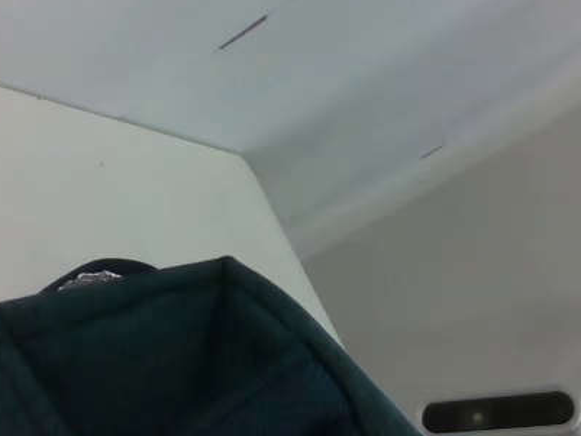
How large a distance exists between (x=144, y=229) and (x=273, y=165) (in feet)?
1.276

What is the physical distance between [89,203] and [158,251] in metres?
0.076

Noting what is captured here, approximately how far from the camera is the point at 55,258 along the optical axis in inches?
20.10

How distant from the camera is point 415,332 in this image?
5.377 ft

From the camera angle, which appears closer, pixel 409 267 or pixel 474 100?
pixel 474 100

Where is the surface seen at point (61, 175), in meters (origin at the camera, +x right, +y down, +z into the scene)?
(-0.149, -0.027, 0.569)

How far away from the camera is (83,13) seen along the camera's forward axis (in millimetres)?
516

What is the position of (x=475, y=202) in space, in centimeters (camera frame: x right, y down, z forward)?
(33.0, -2.8, 159.6)

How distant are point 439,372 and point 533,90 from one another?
60.5cm

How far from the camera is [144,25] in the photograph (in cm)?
56.1

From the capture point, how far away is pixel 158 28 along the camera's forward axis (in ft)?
1.887

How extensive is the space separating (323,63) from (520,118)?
700 mm

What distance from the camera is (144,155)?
2.332ft

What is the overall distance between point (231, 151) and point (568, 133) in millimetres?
848

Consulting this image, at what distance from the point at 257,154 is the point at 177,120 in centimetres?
20.4

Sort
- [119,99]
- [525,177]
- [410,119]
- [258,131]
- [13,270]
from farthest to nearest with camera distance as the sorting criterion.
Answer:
[525,177]
[410,119]
[258,131]
[119,99]
[13,270]

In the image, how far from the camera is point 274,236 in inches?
35.70

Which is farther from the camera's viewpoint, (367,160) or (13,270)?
(367,160)

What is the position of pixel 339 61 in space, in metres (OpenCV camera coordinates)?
(0.043, -0.139, 0.785)

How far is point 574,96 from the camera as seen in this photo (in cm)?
142.5

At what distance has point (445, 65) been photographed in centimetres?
94.1

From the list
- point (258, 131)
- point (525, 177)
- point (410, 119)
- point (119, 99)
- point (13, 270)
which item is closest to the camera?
point (13, 270)

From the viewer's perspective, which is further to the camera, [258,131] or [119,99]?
[258,131]
